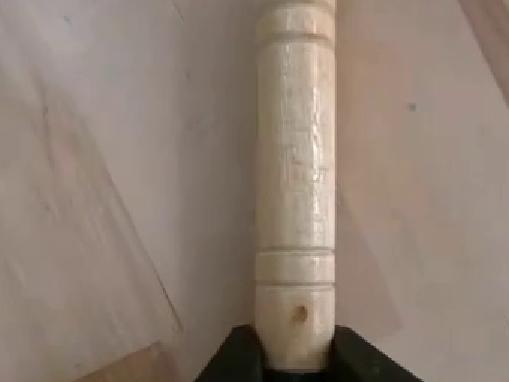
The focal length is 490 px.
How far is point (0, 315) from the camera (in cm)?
9.7
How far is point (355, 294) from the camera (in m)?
0.10
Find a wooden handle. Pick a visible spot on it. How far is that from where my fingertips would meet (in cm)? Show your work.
Where the fingertips would meet: at (300, 345), depth ~ 10.9 cm
Wooden handle: at (295, 23), depth ~ 8.4 cm
Ahead = object depth - fingertip depth = 8.4 - 10.9 = -2.5 cm
Right of the fingertips ~ -0.3 cm
Down from the fingertips ~ -6.0 cm
Total distance = sqrt(ahead**2 + right**2 + down**2) = sqrt((-2.5)**2 + (-0.3)**2 + (-6.0)**2) = 6.5 cm
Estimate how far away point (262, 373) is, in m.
0.09
